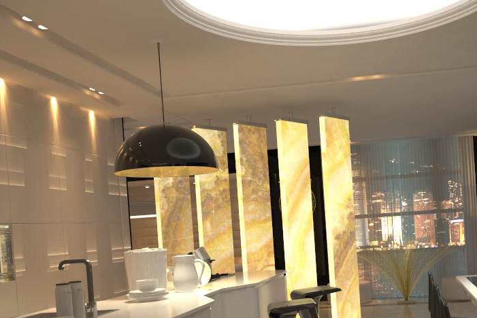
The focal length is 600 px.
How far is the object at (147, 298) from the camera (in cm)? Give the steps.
Edges: (127, 297), (168, 297)
Physical size: about 26.2 cm
Apparent size = 168 - 127 = 41 px
Depth = focal length * physical size / apparent size = 600 * 26.2 / 41 = 383.4 cm
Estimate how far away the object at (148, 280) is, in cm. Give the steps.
Edges: (136, 279), (158, 280)
Physical size: about 14.1 cm
Apparent size = sqrt((158 - 136)^2 + (280 - 279)^2) = 22 px
Depth = focal length * physical size / apparent size = 600 * 14.1 / 22 = 384.5 cm
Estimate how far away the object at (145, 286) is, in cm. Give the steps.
Edges: (137, 286), (157, 286)
Physical size: about 12.9 cm
Apparent size = 157 - 137 = 20 px
Depth = focal length * physical size / apparent size = 600 * 12.9 / 20 = 387.0 cm
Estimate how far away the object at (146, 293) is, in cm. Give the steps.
Edges: (128, 294), (167, 291)
Physical size: about 25.1 cm
Apparent size = sqrt((167 - 128)^2 + (294 - 291)^2) = 39 px
Depth = focal length * physical size / apparent size = 600 * 25.1 / 39 = 386.2 cm
